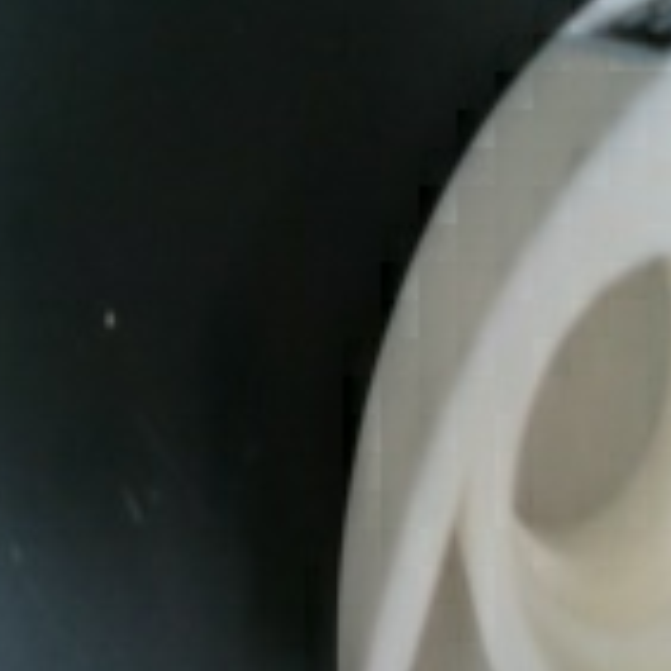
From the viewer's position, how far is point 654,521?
86 millimetres

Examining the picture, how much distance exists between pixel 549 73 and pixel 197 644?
5.9cm

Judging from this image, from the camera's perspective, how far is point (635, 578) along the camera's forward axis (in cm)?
8.2

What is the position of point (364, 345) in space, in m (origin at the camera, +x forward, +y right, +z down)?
(0.092, 0.003, 0.001)

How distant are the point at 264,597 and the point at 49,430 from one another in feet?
0.096

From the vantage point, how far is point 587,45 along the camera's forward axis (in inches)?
3.22

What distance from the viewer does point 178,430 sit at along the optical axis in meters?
0.093

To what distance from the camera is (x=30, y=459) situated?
9.3 centimetres

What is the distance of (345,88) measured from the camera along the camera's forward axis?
0.087m

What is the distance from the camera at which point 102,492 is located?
94 mm

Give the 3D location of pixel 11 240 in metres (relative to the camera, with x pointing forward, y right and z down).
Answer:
(0.089, -0.039, -0.006)

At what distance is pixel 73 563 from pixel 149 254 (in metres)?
0.025

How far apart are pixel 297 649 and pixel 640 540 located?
1.67 inches

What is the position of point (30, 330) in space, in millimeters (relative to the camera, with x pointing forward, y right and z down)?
(91, -37, 0)

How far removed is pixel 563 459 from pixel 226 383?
0.134ft

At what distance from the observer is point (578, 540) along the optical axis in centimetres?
8.6

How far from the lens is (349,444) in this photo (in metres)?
0.094
